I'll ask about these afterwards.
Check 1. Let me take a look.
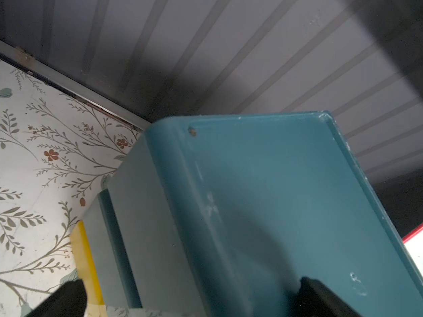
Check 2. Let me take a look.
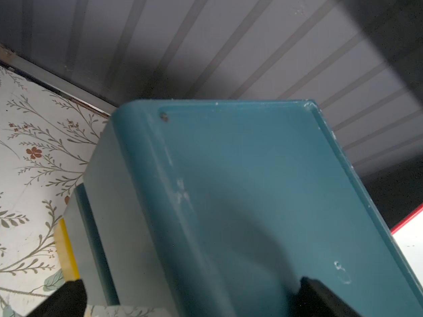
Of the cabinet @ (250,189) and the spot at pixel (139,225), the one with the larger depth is the cabinet @ (250,189).
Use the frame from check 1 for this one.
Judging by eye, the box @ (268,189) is 4.5 inches from the camera.
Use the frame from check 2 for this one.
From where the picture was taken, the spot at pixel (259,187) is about 4.4 inches away.
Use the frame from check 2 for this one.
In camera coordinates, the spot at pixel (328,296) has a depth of 3.3 inches.
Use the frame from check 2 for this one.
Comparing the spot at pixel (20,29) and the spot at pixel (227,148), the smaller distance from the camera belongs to the spot at pixel (227,148).
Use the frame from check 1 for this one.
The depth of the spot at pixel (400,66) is 11.8 inches.
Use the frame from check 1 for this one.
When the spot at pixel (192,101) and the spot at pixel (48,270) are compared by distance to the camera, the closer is the spot at pixel (48,270).
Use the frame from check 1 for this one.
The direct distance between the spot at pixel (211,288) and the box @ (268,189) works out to 2.1 inches.
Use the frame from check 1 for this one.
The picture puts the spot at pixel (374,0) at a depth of 9.7 inches.
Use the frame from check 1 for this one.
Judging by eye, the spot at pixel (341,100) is 13.4 inches from the camera.
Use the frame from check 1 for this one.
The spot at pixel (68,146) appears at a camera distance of 10.6 inches.
